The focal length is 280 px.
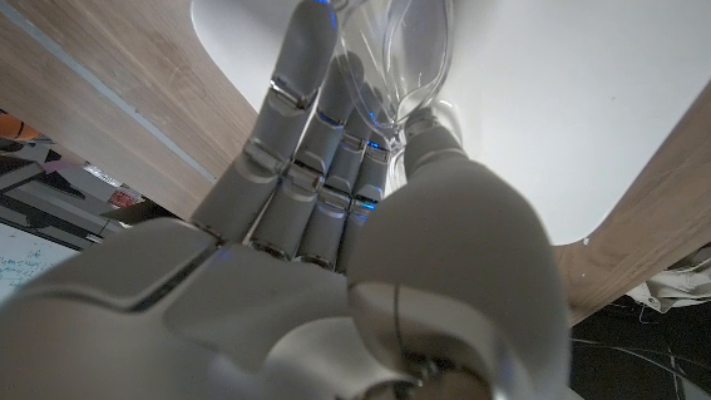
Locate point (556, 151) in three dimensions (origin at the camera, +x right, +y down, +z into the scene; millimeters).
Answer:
(105, -24, 142)

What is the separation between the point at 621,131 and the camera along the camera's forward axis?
0.405 ft

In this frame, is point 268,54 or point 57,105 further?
point 57,105

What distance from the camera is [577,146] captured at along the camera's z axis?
13.6cm

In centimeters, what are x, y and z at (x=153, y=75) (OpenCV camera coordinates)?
(-15.5, -8.8, 21.8)

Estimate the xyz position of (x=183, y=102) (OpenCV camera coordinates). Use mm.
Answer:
(-142, -75, 234)

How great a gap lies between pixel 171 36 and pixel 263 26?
89mm

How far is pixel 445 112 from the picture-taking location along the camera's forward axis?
0.482 ft

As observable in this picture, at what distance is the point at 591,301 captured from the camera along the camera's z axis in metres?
0.327

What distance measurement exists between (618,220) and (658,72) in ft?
0.424

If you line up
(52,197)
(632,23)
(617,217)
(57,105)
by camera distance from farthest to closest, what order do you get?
(52,197), (57,105), (617,217), (632,23)

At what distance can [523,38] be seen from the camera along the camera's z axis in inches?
4.33

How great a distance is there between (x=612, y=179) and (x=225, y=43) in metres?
0.210

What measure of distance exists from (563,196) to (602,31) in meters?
0.088

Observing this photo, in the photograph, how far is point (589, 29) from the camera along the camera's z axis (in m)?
0.101

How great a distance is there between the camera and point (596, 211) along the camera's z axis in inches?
6.27

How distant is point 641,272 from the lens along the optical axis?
24.3cm

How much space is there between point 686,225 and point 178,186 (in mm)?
541

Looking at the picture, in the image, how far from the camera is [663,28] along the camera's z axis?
0.095 metres

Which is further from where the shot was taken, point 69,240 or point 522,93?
point 69,240

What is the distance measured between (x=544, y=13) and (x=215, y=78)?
0.197 m

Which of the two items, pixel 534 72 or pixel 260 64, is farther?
pixel 260 64

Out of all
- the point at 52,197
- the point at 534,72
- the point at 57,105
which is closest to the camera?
the point at 534,72
